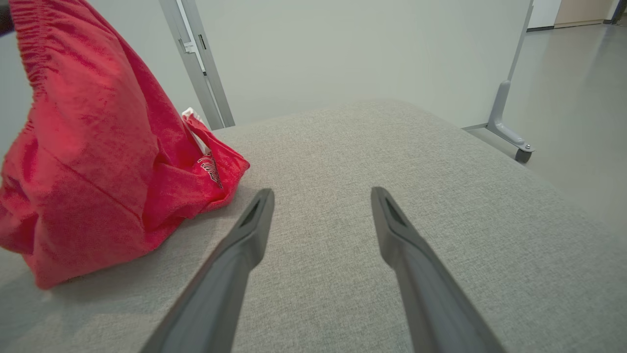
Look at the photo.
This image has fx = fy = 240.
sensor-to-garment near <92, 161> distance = 0.143 metres
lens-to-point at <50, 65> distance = 0.134 metres
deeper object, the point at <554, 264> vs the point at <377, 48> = the point at <377, 48>
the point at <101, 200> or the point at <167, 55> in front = the point at <101, 200>
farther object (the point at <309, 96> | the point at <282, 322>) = the point at <309, 96>
